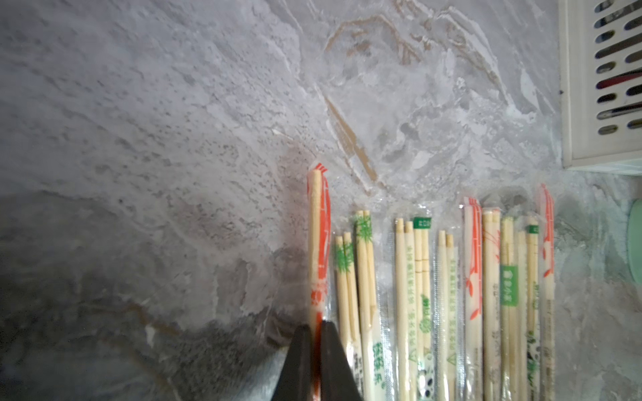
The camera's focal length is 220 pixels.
### Along the viewing direction, how far away is the spot at (x=128, y=85)?
3.1 in

### the depth at the spot at (x=47, y=117)?
2.7 in

### distance camera the spot at (x=250, y=238)
3.7 in

### The spot at (x=278, y=320) is how far from the camera?
3.8 in

